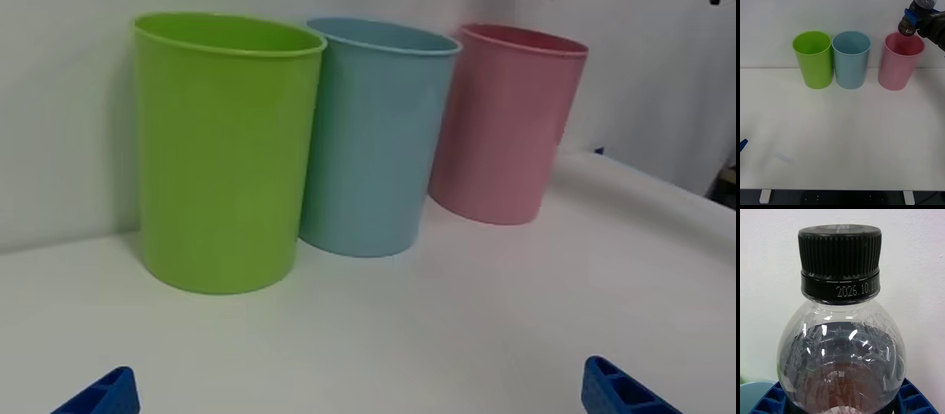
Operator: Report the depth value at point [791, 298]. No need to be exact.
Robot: about 25 cm
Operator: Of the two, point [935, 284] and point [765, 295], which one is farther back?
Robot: point [765, 295]
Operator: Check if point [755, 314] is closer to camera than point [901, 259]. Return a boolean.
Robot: false
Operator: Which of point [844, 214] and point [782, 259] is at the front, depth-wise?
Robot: point [844, 214]
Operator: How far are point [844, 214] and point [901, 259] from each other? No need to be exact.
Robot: about 9 cm
